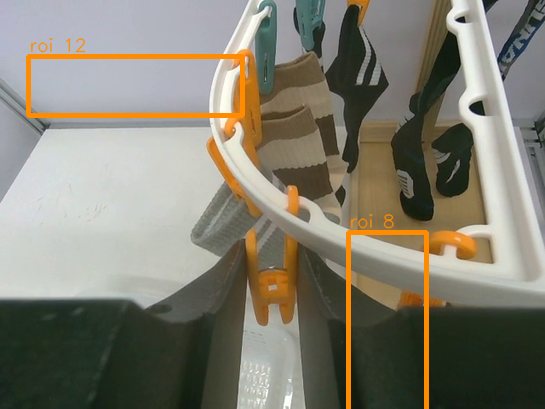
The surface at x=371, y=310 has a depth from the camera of 7.3 cm.
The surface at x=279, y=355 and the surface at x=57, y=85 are 76.5 cm apart.
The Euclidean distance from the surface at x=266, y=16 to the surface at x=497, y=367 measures 22.8 cm.
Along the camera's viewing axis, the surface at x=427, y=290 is 10.7 cm out.
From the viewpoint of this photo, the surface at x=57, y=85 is 75.9 cm away.
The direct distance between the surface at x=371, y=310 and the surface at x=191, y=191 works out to 64.0 cm.
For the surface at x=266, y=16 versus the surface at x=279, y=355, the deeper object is the surface at x=279, y=355.
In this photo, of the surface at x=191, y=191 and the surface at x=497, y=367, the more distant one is the surface at x=191, y=191.
